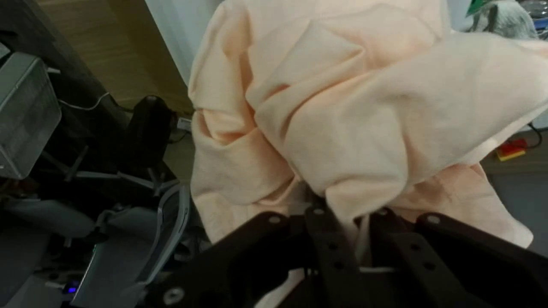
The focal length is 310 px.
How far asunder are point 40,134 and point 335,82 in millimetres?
2315

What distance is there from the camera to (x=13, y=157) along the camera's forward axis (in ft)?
5.56

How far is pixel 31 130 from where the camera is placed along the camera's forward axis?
1830 millimetres

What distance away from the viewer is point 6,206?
2.19 m

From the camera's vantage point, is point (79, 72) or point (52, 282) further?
point (52, 282)

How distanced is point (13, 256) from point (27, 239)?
0.15m

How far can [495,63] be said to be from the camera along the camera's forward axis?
0.368 feet

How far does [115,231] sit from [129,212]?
0.33 m

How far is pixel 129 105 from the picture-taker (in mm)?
921

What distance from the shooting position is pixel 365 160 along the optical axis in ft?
0.42

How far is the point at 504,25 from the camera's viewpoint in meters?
0.57

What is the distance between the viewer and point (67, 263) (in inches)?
102.29

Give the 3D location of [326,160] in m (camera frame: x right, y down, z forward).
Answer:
(0.022, 0.002, 0.133)

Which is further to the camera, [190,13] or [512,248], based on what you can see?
[190,13]

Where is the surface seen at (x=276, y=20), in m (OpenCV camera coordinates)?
(0.001, -0.063, 0.147)

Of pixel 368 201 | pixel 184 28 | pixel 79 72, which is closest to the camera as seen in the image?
pixel 368 201

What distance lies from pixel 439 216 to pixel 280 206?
69mm

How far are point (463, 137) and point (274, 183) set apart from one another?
8.2 centimetres

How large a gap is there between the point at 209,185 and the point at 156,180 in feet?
9.01

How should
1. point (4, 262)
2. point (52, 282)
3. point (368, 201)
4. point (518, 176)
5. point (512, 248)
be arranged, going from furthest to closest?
point (52, 282)
point (4, 262)
point (518, 176)
point (368, 201)
point (512, 248)

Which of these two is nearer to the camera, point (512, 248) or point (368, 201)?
point (512, 248)

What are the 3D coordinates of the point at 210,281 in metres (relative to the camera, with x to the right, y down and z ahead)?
(-0.018, 0.035, 0.088)

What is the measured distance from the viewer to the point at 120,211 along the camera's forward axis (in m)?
2.47
